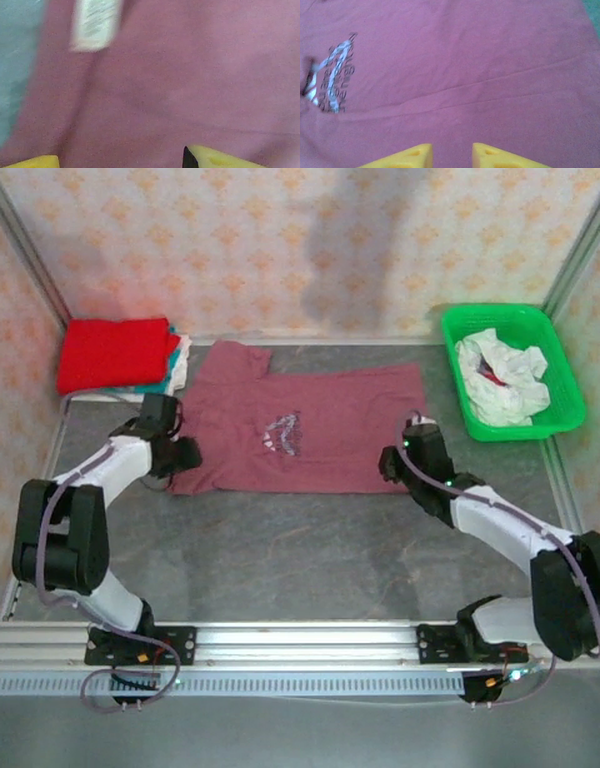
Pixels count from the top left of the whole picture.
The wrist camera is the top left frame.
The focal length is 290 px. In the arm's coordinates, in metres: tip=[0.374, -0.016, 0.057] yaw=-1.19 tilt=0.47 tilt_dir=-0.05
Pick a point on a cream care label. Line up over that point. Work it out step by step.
Cream care label: pixel (100, 3)
Where the gripper would land: (102, 127)
Offset right in the image ≈ 0.000 m
Offset up in the image ≈ 0.056 m
Image right, in the arm's axes = (cos(yaw), sin(yaw)) = (cos(-1.19), sin(-1.19)) = (0.372, -0.928)
Image up, in the arm's axes = (-sin(yaw), cos(yaw)) = (0.928, 0.372)
Move = offset right * image right + offset up * image up = 0.000 * (0.372, -0.928) + 0.056 * (0.928, 0.372) = (0.052, 0.021) m
New position = tip + move = (0.374, -0.016) + (0.052, 0.021) = (0.426, 0.005) m
Length of the move = sqrt(0.052^2 + 0.021^2) = 0.056 m
Lined up already (within 0.02 m)? 0.056 >= 0.02, so no
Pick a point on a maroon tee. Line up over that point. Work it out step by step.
Maroon tee: pixel (240, 23)
Where the gripper would land: (102, 127)
Offset right in the image ≈ 0.067 m
Offset up in the image ≈ 0.047 m
Image right, in the arm's axes = (cos(yaw), sin(yaw)) = (cos(-1.19), sin(-1.19)) = (0.372, -0.928)
Image up, in the arm's axes = (-sin(yaw), cos(yaw)) = (0.928, 0.372)
Move = offset right * image right + offset up * image up = 0.067 * (0.372, -0.928) + 0.047 * (0.928, 0.372) = (0.069, -0.045) m
New position = tip + move = (0.374, -0.016) + (0.069, -0.045) = (0.443, -0.061) m
Length of the move = sqrt(0.069^2 + (-0.045)^2) = 0.082 m
Lined up already (within 0.02 m)? 0.082 >= 0.02, so no
